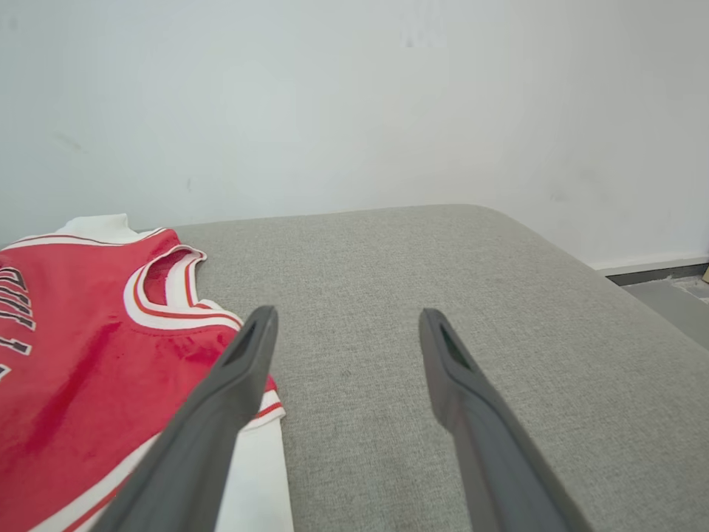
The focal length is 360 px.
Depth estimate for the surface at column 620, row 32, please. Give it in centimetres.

61.6cm

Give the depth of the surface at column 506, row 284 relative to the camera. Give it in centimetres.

31.4cm

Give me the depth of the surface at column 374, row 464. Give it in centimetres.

18.1cm

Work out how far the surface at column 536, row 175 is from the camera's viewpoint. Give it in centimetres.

73.0cm

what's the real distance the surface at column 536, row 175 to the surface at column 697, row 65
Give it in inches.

14.6in

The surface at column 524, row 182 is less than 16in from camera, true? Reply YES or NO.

NO

